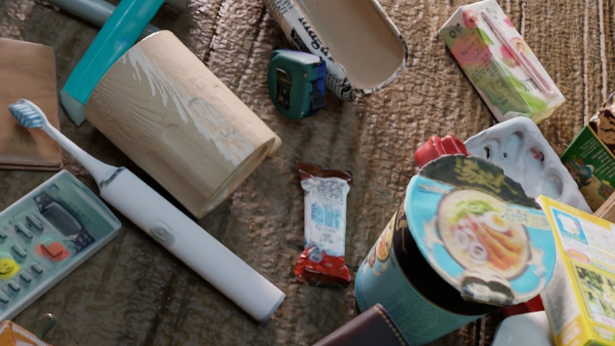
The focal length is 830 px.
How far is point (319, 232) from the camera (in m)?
0.601
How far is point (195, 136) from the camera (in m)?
0.546
